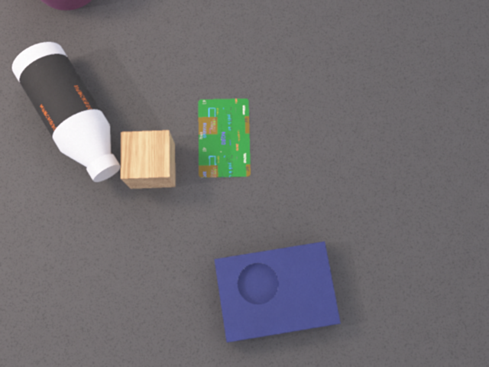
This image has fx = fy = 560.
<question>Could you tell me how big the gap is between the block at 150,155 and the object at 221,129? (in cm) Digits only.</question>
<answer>2.4</answer>
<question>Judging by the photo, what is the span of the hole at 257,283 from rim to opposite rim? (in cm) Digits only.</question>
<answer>4.0</answer>
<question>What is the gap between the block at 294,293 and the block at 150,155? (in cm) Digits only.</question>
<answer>8.7</answer>
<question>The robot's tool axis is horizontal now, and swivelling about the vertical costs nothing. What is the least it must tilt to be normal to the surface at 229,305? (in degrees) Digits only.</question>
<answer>90</answer>
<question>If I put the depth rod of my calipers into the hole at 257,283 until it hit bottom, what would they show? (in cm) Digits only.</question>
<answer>0.6</answer>
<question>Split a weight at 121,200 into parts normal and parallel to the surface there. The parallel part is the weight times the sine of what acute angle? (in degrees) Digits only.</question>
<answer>0</answer>
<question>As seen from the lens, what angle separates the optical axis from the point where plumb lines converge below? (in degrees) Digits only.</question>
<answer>12</answer>
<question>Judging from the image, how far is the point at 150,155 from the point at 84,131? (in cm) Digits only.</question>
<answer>6.8</answer>
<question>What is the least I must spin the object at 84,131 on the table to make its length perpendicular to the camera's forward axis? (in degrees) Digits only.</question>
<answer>57</answer>
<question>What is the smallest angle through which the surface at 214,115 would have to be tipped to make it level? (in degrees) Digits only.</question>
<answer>0</answer>
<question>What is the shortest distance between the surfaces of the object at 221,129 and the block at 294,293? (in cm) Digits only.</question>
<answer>8.1</answer>
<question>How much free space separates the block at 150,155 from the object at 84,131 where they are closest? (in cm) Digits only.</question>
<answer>0.5</answer>
